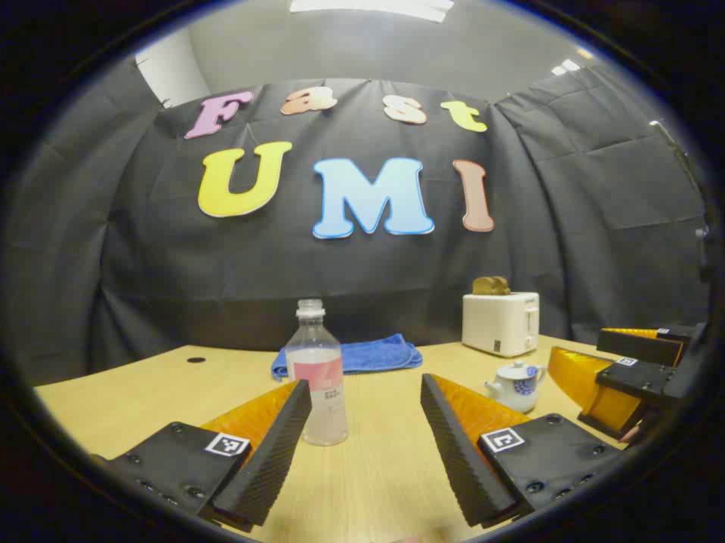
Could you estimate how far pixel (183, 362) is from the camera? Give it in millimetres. 497 millimetres.
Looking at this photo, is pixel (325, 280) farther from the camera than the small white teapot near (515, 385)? Yes.
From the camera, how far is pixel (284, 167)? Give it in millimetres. 729 millimetres.
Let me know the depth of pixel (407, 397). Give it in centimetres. 36.0 centimetres.
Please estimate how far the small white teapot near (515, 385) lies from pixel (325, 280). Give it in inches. 22.8 inches.
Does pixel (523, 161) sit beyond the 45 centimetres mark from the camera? Yes.
